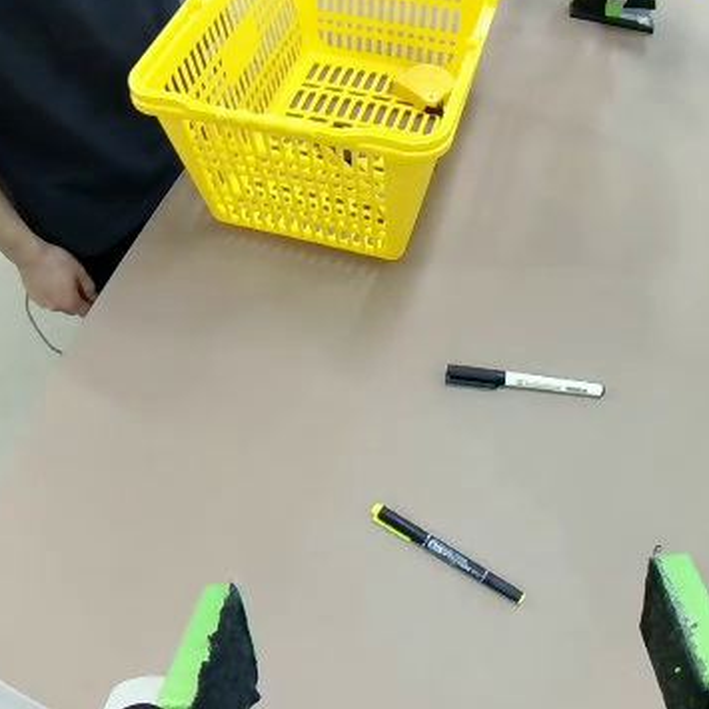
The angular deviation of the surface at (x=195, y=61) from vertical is 6 degrees.
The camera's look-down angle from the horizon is 61 degrees.
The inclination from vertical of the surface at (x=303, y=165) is 8 degrees.
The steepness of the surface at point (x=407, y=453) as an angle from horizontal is 0 degrees.
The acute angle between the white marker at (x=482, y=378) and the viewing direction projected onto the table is 82 degrees.
